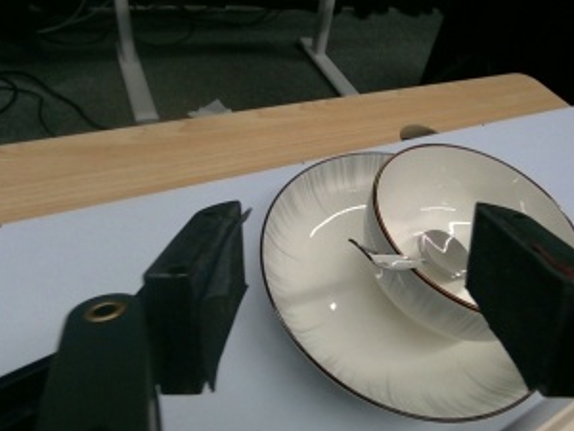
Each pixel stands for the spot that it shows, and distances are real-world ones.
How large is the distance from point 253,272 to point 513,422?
0.548 feet

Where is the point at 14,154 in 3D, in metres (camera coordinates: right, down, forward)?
(-0.203, -0.046, 0.324)

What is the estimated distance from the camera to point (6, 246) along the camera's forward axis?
25.0cm

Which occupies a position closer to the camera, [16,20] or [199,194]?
[199,194]

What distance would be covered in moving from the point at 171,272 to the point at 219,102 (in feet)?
4.785

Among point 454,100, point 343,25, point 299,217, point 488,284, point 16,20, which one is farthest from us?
point 343,25

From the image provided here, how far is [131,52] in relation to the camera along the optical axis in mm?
1491

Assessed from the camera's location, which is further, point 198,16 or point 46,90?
point 198,16

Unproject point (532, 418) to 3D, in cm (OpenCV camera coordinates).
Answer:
(12.8, 10.6, 20.6)

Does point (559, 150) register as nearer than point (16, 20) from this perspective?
Yes

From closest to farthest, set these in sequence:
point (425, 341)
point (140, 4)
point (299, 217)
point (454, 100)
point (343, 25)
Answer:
point (425, 341) < point (299, 217) < point (454, 100) < point (140, 4) < point (343, 25)

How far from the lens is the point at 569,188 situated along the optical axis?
0.350m

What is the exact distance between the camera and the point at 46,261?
247 mm

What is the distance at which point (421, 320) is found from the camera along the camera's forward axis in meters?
0.200

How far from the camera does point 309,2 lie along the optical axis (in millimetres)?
1958

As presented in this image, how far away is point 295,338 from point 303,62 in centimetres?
167.2

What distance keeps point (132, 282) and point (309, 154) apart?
189mm

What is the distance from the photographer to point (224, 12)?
1.902m

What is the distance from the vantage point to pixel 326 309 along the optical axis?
239 mm

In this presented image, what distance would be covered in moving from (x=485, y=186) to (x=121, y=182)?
10.05 inches

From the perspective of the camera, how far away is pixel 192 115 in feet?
4.567

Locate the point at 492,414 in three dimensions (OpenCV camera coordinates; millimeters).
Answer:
(96, 93, 187)

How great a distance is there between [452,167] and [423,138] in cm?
13.6
